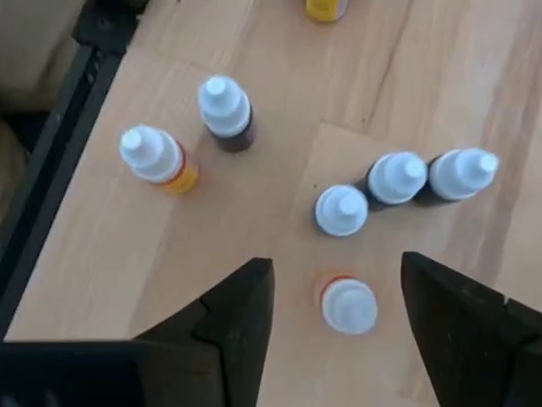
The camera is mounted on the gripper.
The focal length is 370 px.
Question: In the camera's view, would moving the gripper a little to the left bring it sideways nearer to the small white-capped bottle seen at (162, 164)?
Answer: Yes

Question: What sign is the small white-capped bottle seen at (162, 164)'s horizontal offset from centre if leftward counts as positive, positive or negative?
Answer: Positive

